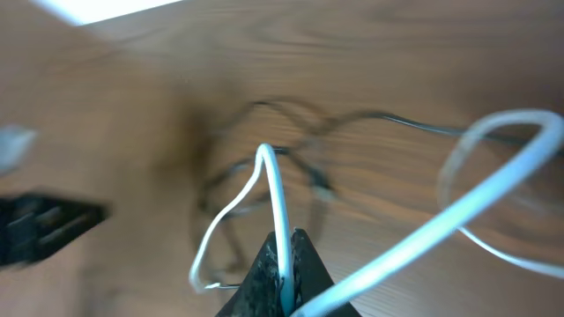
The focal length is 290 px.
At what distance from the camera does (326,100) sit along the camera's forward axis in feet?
1.132

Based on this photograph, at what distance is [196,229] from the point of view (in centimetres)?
38.9

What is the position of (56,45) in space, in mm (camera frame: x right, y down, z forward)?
(-670, -338, 853)

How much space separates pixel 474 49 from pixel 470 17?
0.039 metres

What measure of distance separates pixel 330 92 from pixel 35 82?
98.4 cm

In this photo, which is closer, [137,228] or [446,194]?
[446,194]

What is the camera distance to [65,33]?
852 mm

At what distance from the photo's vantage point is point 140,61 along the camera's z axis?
0.592m

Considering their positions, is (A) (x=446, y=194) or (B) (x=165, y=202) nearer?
(A) (x=446, y=194)

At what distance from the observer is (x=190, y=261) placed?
0.377 meters

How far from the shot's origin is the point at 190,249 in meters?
0.383

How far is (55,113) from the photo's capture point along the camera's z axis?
734 mm

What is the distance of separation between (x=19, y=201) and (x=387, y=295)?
1.131 feet

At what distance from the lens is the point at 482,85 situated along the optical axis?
265mm

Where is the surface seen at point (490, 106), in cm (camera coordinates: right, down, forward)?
(19.2, -4.6, 25.7)

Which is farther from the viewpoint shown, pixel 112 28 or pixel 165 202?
pixel 112 28

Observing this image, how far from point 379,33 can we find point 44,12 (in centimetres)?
95.3

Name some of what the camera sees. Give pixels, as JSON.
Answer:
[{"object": "white cable", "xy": [274, 188]}]
